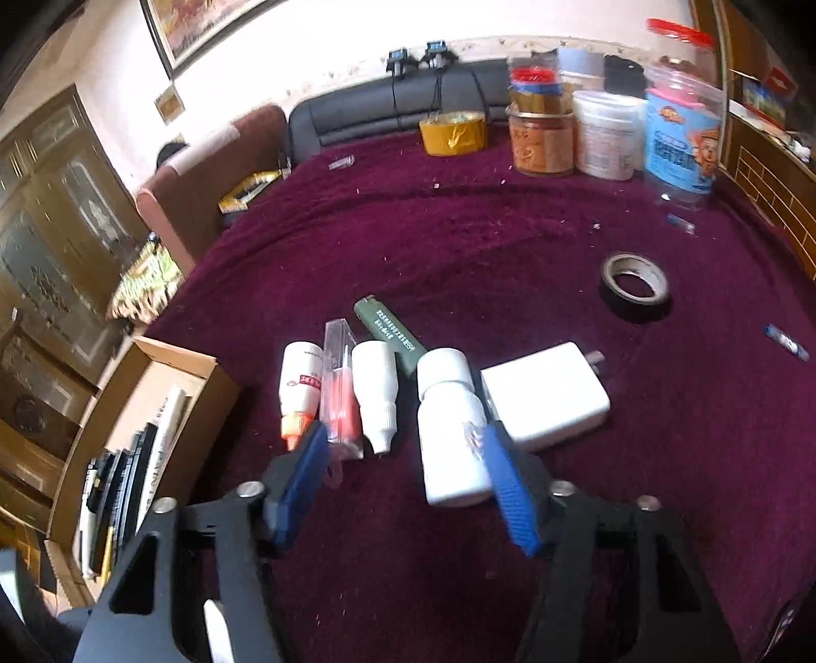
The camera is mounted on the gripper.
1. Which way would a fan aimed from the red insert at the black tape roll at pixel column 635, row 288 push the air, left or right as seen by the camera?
Right.
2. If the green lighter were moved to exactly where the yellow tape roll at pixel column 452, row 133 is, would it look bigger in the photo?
No.
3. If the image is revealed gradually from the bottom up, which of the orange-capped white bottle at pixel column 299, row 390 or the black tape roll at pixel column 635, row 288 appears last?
The black tape roll.
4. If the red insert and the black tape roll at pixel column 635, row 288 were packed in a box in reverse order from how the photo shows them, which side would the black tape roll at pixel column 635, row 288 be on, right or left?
Left.
